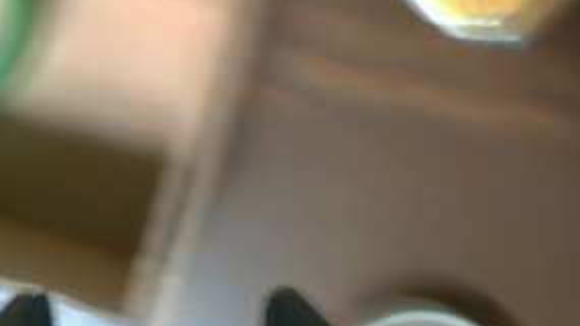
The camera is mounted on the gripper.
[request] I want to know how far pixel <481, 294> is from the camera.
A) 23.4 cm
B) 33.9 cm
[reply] B)
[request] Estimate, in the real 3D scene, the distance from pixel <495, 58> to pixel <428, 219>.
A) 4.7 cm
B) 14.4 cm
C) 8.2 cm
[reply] C)
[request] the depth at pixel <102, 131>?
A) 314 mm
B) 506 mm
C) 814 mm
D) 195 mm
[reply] A)
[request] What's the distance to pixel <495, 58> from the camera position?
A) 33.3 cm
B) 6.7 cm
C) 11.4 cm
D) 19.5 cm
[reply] A)
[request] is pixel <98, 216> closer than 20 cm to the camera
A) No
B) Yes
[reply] A)
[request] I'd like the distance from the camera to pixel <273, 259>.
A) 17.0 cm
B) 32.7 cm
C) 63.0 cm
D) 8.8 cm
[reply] B)
